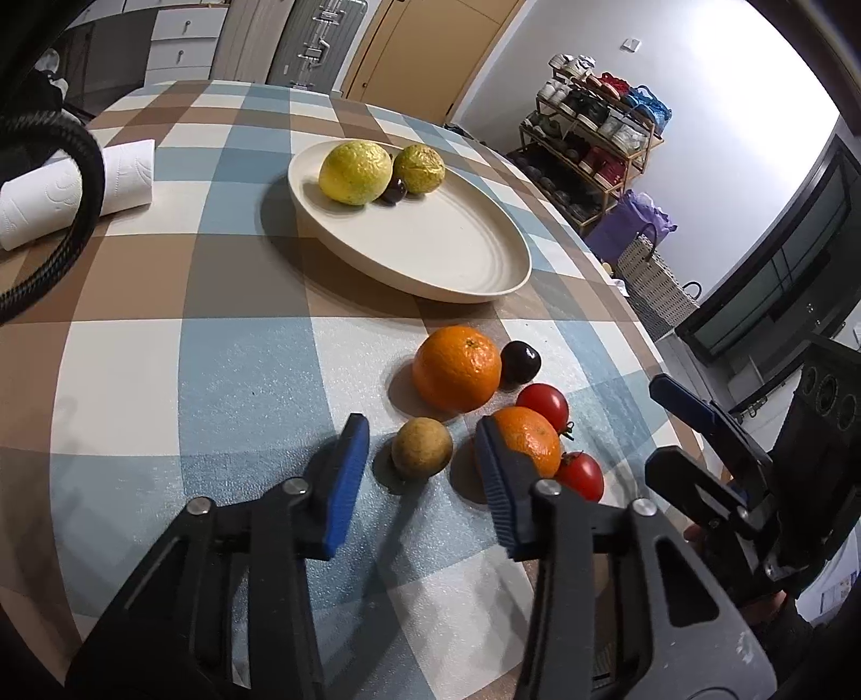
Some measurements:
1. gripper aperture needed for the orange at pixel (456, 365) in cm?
3.9 cm, roughly.
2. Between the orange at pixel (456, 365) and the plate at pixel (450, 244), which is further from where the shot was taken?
The plate is the more distant one.
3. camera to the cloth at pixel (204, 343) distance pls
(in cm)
Approximately 12.6 cm.
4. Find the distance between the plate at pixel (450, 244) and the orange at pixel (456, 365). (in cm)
Straight line: 14.6 cm.
